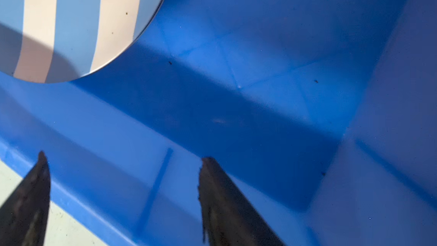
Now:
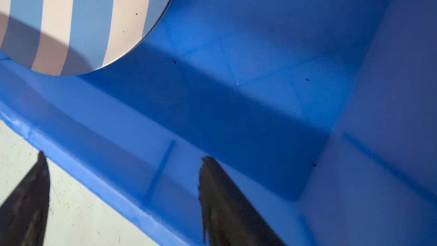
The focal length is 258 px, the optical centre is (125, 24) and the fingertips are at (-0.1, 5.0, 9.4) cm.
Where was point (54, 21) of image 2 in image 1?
[37, 23]
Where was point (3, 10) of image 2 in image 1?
out of view
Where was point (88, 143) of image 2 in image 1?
[73, 162]
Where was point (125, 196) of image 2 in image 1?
[115, 226]
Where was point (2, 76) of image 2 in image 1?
out of view
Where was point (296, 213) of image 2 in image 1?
[303, 225]
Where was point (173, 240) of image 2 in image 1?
out of view
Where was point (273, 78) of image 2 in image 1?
[277, 80]
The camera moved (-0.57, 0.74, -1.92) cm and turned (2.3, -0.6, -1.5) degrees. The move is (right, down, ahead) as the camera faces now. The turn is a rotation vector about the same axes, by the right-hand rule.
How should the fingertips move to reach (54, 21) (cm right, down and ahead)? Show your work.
Same point in image 1: (37, 23)
Lens distortion: small
Corrected for the turn = (37, 23) rotated by (-2.3, 0.6, 1.5) degrees = (40, 31)
Shift in x = 40 - 54 = -14 px
Pixels from centre = 40 - 125 = -85 px
Depth = (focal length * move right - pixels from centre * move ahead) / shift = (258 * (-0.57) - (-85) * (-1.92)) / (-14) = (-147.06 - 163.2) / (-14) = -310.26 / (-14) = 22.2 cm
Right of the camera = (x - centre x) * depth / focal length = (54 - 125) * 22.2 / 258 = -6.1 cm
Down from the camera = (y - centre y) * depth / focal length = (21 - 24) * 22.2 / 258 = -0.3 cm
Offset = (right, down, depth) - fingertips = (-6.1, -0.3, 22.2) - (-0.1, 5.0, 9.4) = (-6.0, -5.3, 12.8) cm
If I closed now, would that point be between the fingertips? no
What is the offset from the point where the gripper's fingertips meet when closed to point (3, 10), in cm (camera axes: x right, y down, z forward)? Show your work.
Same point in image 1: out of view, so can't triangulate
Estimated depth ≈ 23.0 cm
Right of the camera = (x - centre x) * depth / focal length = (3 - 125) * 23.0 / 258 = -10.9 cm
Down from the camera = (y - centre y) * depth / focal length = (10 - 24) * 23.0 / 258 = -1.2 cm
Offset = (right, down, depth) - fingertips = (-10.9, -1.2, 23.0) - (-0.1, 5.0, 9.4) = (-10.8, -6.2, 13.6) cm
If I closed now, would that point be between the fingertips? no
